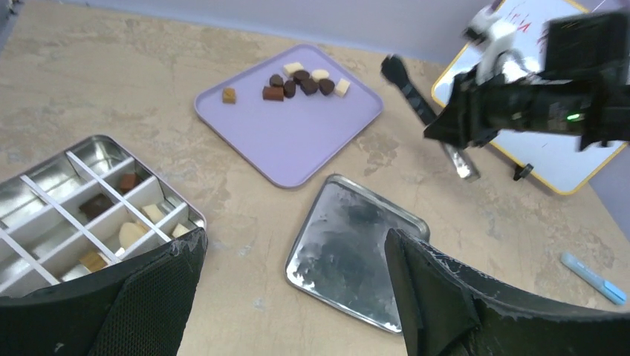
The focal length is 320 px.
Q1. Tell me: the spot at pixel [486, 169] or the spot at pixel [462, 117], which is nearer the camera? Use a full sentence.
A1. Of the spot at pixel [486, 169] and the spot at pixel [462, 117], the lower depth value goes to the spot at pixel [462, 117].

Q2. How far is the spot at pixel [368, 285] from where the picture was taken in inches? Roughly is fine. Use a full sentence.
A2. The camera sees the spot at pixel [368, 285] at a depth of 17 in.

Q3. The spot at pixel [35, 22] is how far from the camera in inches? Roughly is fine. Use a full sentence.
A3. The camera is separated from the spot at pixel [35, 22] by 19 in.

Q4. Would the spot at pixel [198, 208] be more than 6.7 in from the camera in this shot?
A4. yes

